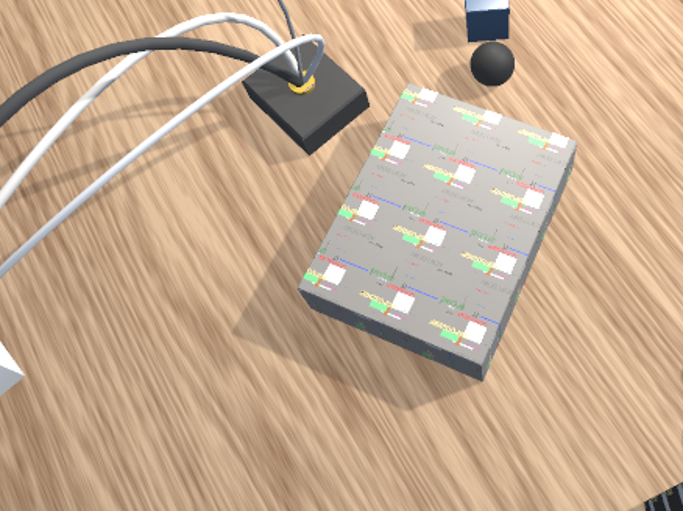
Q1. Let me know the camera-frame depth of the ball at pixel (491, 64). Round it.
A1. 72 centimeters.

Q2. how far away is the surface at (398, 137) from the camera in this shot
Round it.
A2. 69 centimeters.

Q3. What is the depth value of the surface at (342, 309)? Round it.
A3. 65 centimeters.

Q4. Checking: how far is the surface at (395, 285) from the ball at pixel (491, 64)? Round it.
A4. 24 centimeters.

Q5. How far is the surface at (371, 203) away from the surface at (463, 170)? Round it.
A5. 8 centimeters.

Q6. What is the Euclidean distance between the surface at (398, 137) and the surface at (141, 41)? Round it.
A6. 23 centimeters.

